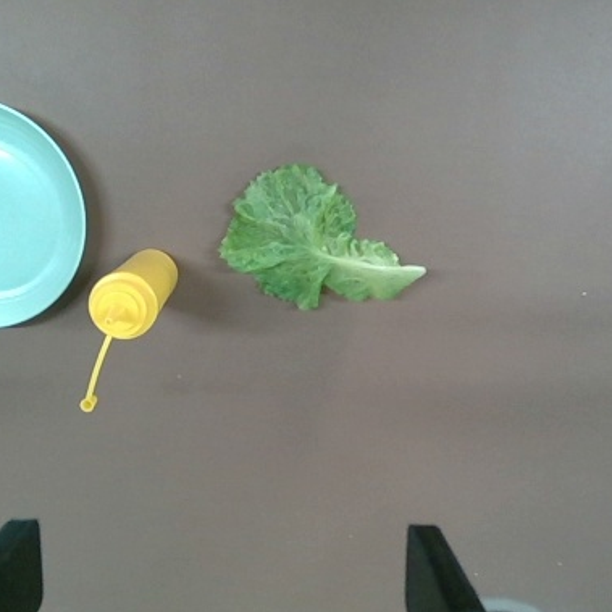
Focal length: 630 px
left-right and up-down from the gripper's centerline to the yellow squeeze bottle (cm; use signs: + is left and up): (+8.2, +3.7)
in-plane offset from the gripper axis to the lettuce leaf (cm; use signs: + is left and up): (-3.4, +8.8)
